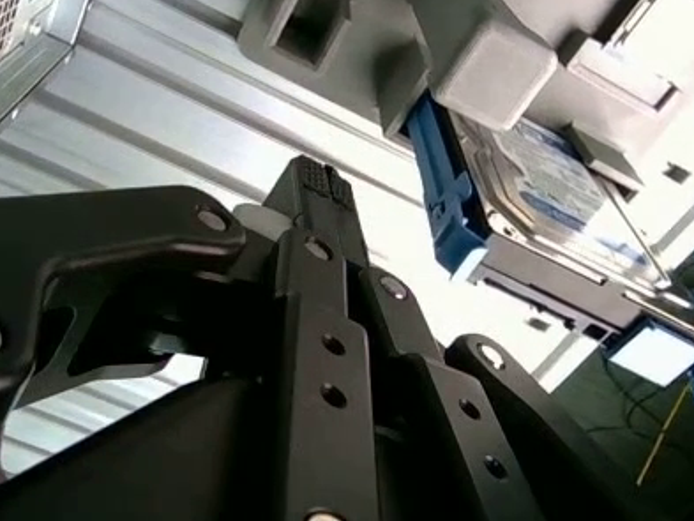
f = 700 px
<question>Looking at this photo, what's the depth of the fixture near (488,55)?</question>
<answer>Estimated at 8.2 in.</answer>
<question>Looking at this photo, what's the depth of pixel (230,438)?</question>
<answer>Estimated at 3.2 in.</answer>
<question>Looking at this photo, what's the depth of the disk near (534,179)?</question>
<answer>Estimated at 11.4 in.</answer>
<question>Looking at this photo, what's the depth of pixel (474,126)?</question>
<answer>Estimated at 12.0 in.</answer>
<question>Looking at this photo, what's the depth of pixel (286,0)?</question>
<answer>Estimated at 11.6 in.</answer>
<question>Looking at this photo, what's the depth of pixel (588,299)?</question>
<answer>Estimated at 9.7 in.</answer>
